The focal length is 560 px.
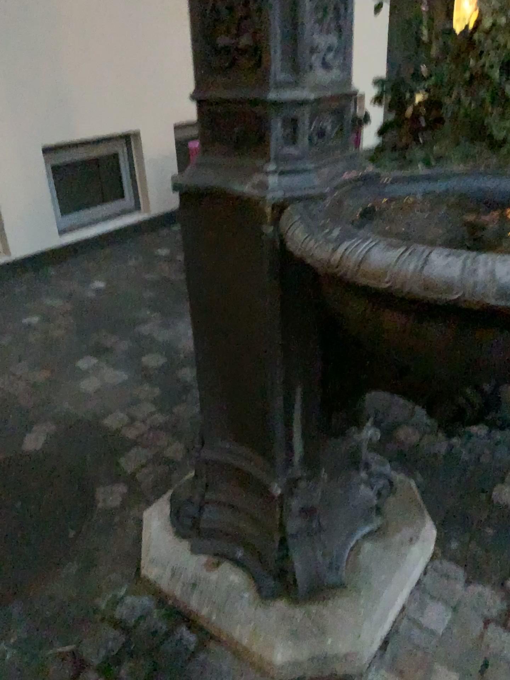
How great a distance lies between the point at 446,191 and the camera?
1.15 meters

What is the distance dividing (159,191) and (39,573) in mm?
3127

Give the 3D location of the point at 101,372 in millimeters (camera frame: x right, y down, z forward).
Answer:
(-636, 163, 2338)

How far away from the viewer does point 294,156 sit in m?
1.02

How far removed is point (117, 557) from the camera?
1.54 m

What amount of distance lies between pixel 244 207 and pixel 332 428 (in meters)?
0.55

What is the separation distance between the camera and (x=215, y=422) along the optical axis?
4.34ft

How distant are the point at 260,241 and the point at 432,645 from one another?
3.36 ft

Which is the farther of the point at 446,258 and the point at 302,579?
the point at 302,579

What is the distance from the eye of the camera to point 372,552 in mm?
1421

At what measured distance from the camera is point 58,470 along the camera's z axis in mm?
1858

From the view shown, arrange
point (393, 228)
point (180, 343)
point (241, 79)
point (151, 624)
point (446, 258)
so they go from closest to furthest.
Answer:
point (446, 258) → point (241, 79) → point (393, 228) → point (151, 624) → point (180, 343)

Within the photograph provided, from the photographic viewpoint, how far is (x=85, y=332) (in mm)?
2689

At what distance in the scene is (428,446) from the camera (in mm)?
1871

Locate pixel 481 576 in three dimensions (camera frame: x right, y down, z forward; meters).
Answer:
(0.61, 0.65, 1.50)

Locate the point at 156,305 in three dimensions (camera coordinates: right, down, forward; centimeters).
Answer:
(-50, -14, 290)

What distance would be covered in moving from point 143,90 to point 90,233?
1.01m

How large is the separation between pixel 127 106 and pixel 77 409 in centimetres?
233

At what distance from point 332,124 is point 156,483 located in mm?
1213

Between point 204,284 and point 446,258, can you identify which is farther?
point 204,284

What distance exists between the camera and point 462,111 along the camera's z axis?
2523mm

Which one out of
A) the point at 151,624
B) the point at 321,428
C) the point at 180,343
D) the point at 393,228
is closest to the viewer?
the point at 393,228
